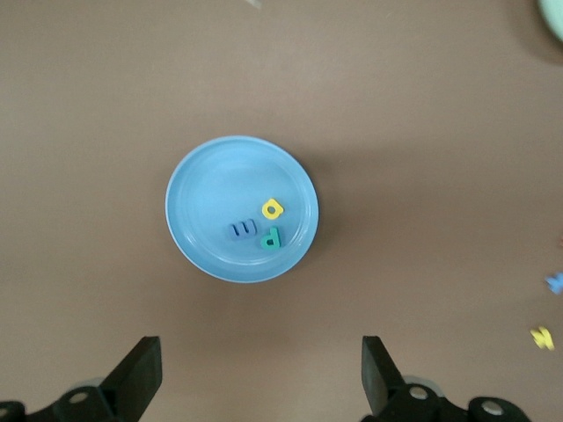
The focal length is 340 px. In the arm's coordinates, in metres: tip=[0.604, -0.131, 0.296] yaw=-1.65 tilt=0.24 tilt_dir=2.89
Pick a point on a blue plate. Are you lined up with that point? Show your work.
Blue plate: pixel (222, 185)
Where the gripper would land: (285, 188)
Offset right in the picture ≈ -0.084 m
Offset up in the picture ≈ 0.005 m
Picture right, in the arm's axes = (cos(yaw), sin(yaw)) = (cos(-1.65), sin(-1.65)) = (-0.079, -0.997)
Picture up, in the arm's axes = (-sin(yaw), cos(yaw)) = (0.997, -0.079)
Move = offset right · picture right + offset up · picture up = -0.084 · (-0.079, -0.997) + 0.005 · (0.997, -0.079) = (0.012, 0.083) m
Goal = tip + move = (0.604, -0.131) + (0.012, 0.083) = (0.616, -0.048) m
Length of the move = √(0.012² + 0.083²) = 0.084 m
Lined up (within 0.02 m)? 0.084 ≥ 0.02, so no
